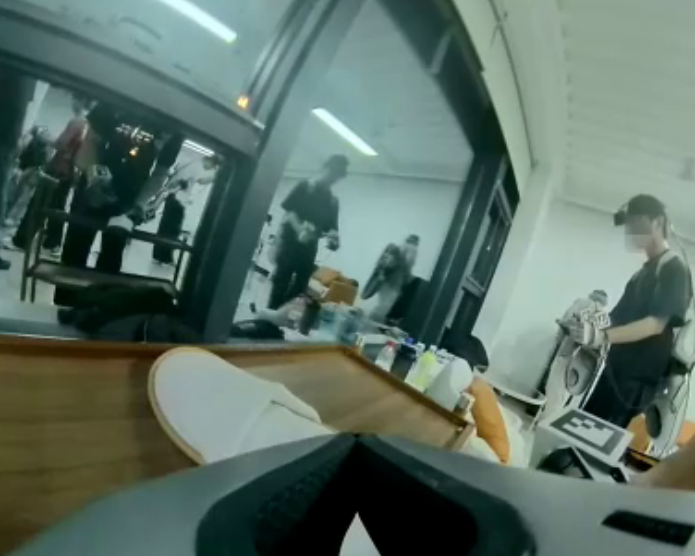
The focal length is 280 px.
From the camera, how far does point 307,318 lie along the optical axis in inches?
58.04

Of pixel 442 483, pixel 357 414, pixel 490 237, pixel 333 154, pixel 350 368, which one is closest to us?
pixel 442 483

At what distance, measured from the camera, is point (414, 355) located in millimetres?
1169

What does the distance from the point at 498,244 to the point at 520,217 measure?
0.426 metres

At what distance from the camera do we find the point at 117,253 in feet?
2.332

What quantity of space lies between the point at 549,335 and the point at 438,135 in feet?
8.904

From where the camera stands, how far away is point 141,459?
149mm

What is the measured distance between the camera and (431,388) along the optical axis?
1.285m

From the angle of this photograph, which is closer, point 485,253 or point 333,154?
point 333,154

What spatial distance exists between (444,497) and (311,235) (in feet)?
4.225

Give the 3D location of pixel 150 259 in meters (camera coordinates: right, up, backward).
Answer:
(-0.624, 0.068, -0.786)

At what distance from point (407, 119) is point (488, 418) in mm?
1609

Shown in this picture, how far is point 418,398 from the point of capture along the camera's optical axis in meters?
0.422

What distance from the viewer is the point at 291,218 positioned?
46.85 inches

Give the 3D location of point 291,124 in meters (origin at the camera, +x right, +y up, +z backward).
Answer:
(-0.141, 0.389, -0.660)

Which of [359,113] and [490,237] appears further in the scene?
[490,237]

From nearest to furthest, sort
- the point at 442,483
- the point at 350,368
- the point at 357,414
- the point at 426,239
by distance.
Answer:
the point at 442,483 → the point at 357,414 → the point at 350,368 → the point at 426,239

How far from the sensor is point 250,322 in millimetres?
1105

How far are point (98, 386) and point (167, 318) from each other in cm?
44.8

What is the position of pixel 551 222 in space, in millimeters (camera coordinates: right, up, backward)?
(2619, 759, -3121)

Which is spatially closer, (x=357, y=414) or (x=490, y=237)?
(x=357, y=414)

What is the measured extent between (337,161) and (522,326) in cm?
305.5

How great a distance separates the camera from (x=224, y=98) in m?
0.556
